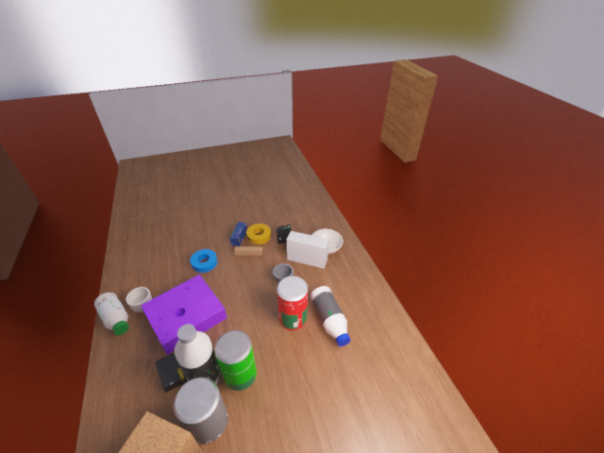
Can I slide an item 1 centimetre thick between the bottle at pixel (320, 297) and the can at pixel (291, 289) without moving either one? Yep
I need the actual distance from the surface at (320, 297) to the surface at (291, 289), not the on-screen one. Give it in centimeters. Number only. 10
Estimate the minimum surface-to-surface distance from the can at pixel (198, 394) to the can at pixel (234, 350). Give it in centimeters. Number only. 3
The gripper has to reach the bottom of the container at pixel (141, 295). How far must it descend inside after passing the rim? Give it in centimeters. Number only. 3
